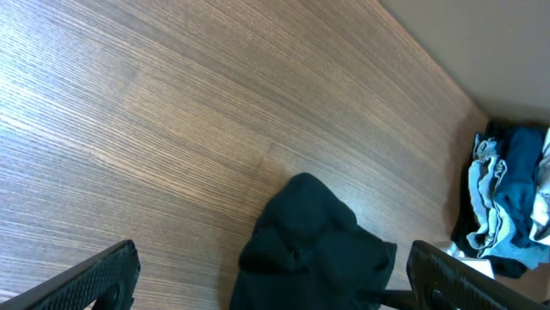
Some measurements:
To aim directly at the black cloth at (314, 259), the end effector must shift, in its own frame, down.
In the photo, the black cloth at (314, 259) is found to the right of the gripper.
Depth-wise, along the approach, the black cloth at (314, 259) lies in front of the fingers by 18.3 cm.
